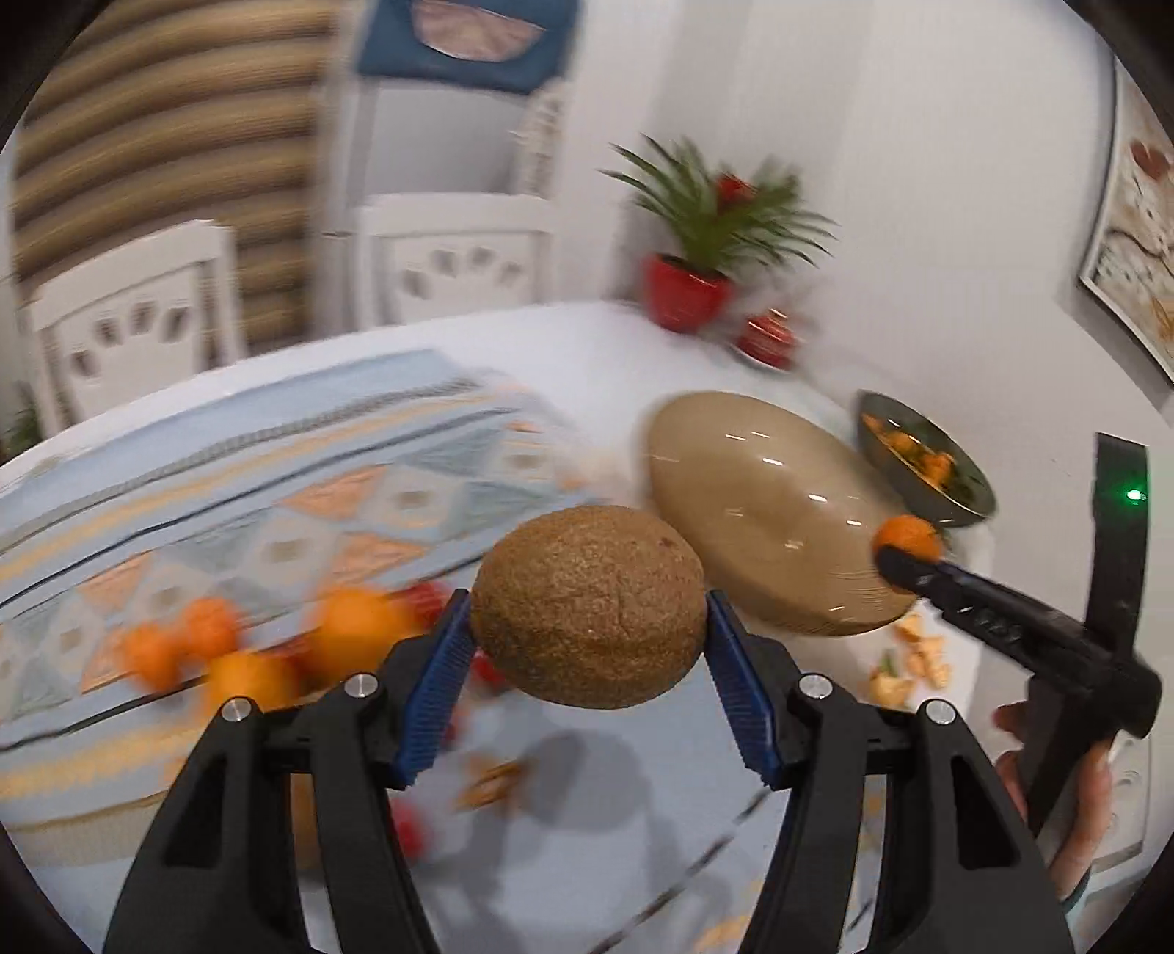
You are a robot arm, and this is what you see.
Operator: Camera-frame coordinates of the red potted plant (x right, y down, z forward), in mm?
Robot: (216, -407, 596)
